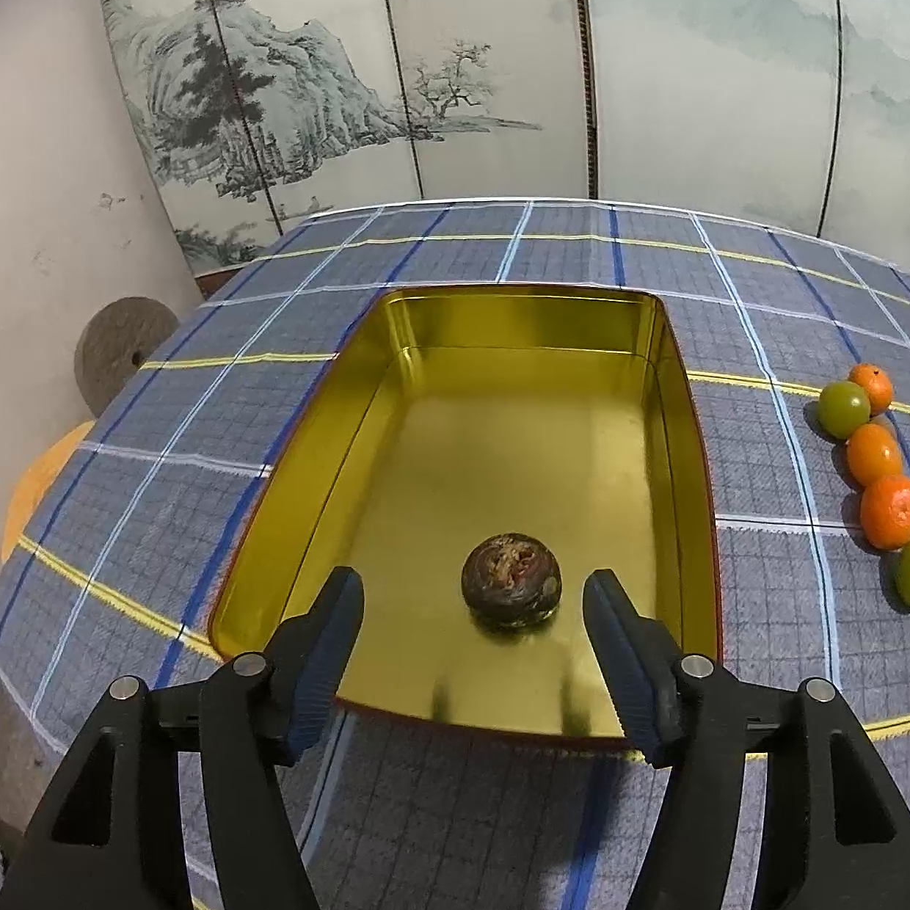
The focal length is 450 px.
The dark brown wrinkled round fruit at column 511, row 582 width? 39 mm
